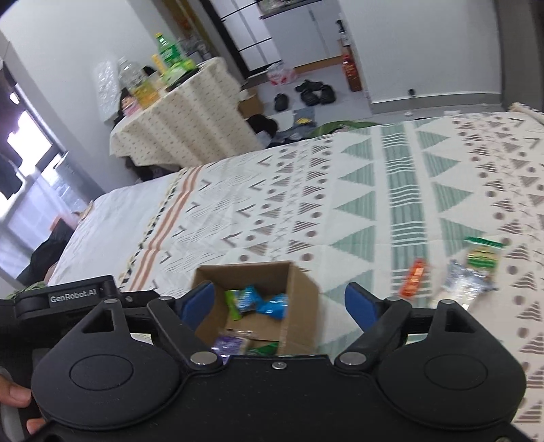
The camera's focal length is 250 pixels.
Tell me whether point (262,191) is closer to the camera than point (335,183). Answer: no
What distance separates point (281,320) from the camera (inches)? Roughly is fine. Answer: 13
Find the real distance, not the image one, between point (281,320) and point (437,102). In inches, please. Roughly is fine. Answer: 61
